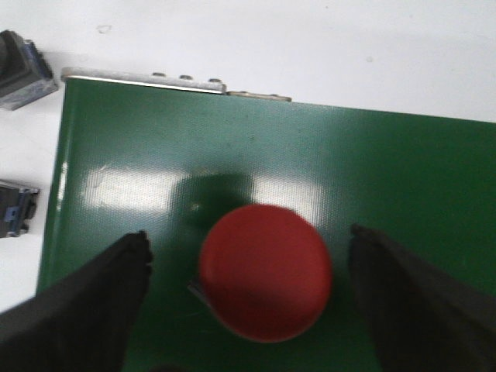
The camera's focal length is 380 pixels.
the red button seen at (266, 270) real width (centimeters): 4.4
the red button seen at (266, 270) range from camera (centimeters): 12.7
